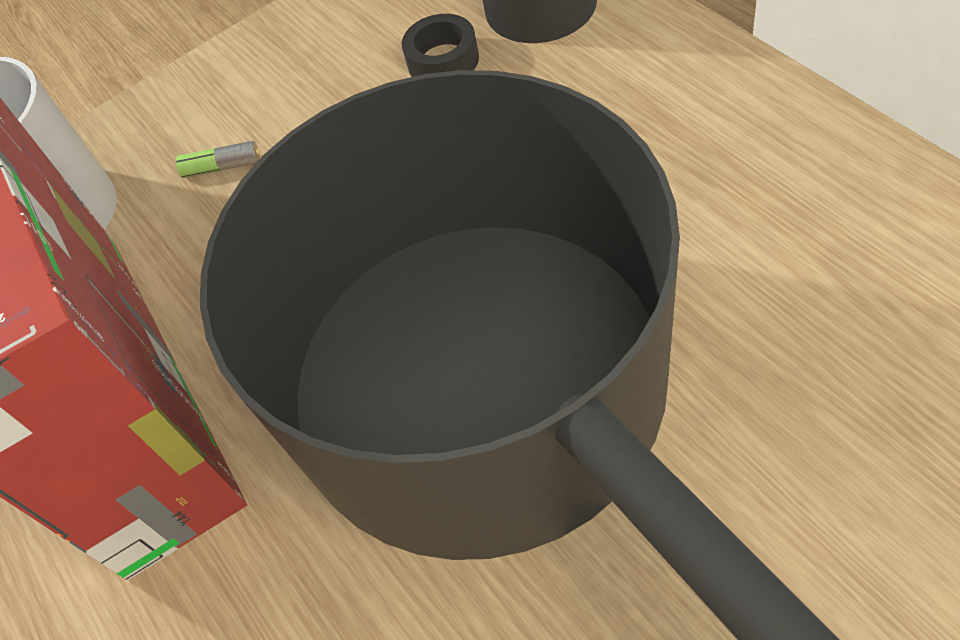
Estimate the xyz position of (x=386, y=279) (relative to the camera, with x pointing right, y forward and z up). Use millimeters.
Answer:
(-52, 517, 23)

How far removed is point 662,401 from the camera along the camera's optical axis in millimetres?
429

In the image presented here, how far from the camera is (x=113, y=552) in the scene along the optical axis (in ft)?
1.394

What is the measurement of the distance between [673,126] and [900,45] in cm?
54.5

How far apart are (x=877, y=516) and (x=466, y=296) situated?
22.7 centimetres

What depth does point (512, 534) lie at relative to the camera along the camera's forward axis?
403mm

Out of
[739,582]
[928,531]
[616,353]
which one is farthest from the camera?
[616,353]

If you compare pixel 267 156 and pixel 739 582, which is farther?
pixel 267 156

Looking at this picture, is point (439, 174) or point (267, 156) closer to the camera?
point (267, 156)

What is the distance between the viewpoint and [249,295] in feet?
1.426

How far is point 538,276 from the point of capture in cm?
50.2

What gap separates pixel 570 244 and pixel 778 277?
0.111 metres

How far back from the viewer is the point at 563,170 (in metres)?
0.465

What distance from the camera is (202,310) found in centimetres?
38.3

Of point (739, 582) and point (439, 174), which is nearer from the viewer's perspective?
point (739, 582)

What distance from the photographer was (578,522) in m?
0.422

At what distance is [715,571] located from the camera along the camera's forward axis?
280 millimetres

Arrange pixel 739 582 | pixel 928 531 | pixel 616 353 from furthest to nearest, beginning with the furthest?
pixel 616 353, pixel 928 531, pixel 739 582

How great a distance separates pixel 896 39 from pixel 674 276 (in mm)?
751

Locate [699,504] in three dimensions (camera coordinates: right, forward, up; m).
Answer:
(0.071, 0.299, -0.059)

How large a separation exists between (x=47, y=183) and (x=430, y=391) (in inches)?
8.37

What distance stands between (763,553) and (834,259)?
0.165m

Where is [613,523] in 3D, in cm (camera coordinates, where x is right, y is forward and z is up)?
(6.1, 42.6, -9.3)
